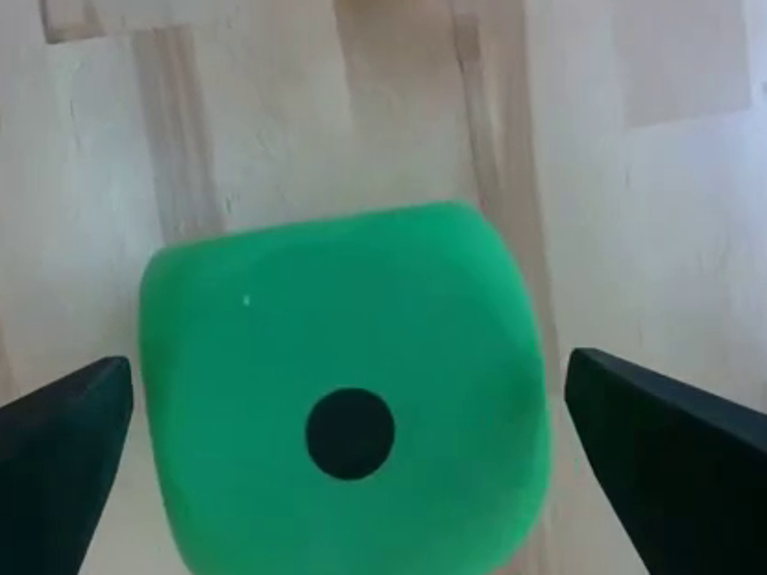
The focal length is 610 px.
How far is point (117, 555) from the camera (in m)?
0.190
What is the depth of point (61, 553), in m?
0.084
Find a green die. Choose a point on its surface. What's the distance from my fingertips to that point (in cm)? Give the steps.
Where the fingertips would meet: pixel (364, 389), depth ≈ 10.9 cm
Green die: pixel (342, 359), depth ≈ 10.9 cm
Ahead = object depth − fingertip depth = 10.9 − 10.9 = 0.0 cm
Right of the fingertips ≈ -0.4 cm
Down from the fingertips ≈ -0.5 cm
Straight-line distance = √(ahead² + right² + down²) = √(0.0² + (-0.4)² + (-0.5)²) = 0.6 cm
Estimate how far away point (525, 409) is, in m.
0.111
